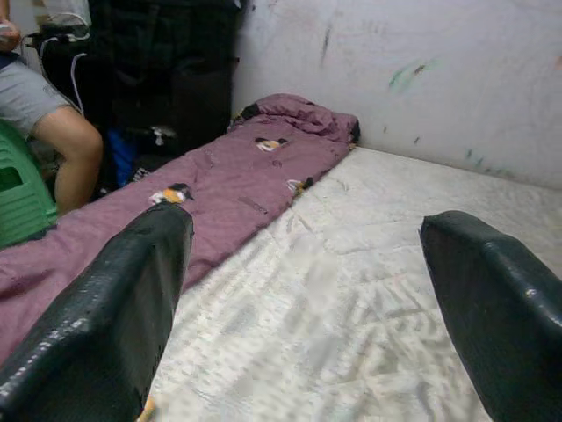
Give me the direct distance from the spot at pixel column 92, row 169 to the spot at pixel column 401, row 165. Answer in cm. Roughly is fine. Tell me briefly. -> It comes to 102 centimeters.
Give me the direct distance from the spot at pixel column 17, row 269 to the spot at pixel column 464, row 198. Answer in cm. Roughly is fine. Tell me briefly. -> It comes to 110 centimeters.
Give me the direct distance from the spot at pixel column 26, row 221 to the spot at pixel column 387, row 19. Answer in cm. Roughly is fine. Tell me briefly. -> It comes to 138 centimeters.
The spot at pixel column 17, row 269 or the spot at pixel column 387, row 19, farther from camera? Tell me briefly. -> Probably the spot at pixel column 387, row 19.
